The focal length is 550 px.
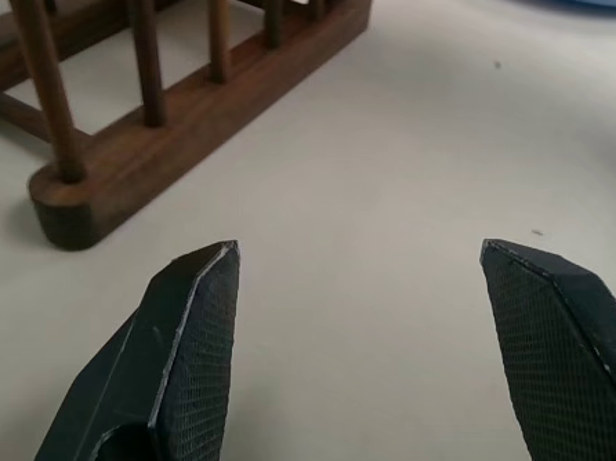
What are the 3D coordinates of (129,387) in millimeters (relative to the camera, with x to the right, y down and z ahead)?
(-21, 18, 64)

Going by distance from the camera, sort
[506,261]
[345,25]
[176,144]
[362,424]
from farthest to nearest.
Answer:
[345,25]
[176,144]
[362,424]
[506,261]

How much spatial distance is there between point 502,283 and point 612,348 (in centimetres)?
3.2

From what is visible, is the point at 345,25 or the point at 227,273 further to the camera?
the point at 345,25

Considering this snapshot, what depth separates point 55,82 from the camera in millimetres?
153

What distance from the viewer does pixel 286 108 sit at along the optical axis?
0.249 m

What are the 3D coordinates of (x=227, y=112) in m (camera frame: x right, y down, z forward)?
(-0.032, -0.048, 0.218)

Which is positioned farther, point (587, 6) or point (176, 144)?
point (587, 6)

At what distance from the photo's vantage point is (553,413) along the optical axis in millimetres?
76

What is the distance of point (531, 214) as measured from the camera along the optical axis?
21.1 centimetres

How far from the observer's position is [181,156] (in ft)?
0.668

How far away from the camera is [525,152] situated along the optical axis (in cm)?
23.8

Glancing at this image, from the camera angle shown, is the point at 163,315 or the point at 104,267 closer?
the point at 163,315

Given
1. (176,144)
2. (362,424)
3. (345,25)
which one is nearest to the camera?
(362,424)

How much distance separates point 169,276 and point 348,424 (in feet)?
0.272

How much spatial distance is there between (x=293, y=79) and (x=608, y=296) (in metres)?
0.204

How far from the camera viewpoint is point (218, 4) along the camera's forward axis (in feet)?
0.649

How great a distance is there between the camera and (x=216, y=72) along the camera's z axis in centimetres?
21.6

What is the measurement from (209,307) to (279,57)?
17.9 cm

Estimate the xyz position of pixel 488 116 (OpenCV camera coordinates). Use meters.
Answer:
(0.085, -0.054, 0.255)

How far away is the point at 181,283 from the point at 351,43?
0.245 metres

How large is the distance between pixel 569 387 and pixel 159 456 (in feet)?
0.169

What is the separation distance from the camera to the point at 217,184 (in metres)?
0.211
